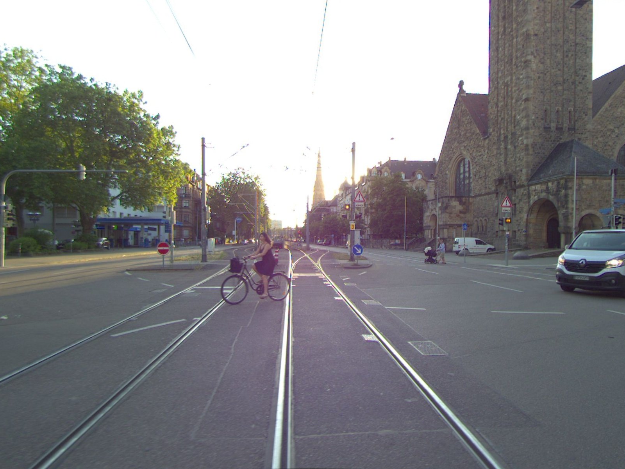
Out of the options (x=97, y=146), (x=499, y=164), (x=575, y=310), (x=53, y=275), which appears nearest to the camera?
(x=575, y=310)

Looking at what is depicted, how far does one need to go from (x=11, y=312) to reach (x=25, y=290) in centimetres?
443

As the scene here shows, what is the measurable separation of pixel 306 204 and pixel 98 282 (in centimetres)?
4275

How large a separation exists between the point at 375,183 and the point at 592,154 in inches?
1451

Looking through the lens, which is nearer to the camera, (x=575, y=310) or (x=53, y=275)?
(x=575, y=310)

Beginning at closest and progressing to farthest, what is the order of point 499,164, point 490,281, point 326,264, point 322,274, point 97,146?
point 490,281 < point 322,274 < point 326,264 < point 97,146 < point 499,164

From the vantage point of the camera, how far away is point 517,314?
7703 mm

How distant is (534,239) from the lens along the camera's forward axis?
38.4 metres

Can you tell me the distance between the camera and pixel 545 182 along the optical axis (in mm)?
35226

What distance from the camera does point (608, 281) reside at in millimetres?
10971

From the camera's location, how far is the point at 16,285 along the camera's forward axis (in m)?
13.3

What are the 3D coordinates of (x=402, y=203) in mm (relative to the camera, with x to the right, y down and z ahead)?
(14842, -4929, 63343)

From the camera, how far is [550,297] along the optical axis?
9.97m

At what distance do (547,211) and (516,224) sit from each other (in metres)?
3.12

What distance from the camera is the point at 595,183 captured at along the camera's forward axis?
109ft

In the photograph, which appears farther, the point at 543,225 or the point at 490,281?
the point at 543,225

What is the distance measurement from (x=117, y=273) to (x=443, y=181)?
161 ft

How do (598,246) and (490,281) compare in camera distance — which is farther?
(490,281)

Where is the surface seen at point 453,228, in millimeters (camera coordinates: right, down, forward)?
(17927, -672, 48751)

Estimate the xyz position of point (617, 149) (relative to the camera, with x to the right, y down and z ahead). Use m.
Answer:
(33.46, -8.91, 42.06)

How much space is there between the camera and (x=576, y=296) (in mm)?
10304

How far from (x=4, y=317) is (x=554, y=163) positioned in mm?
40398

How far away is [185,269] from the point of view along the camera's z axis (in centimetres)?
1838
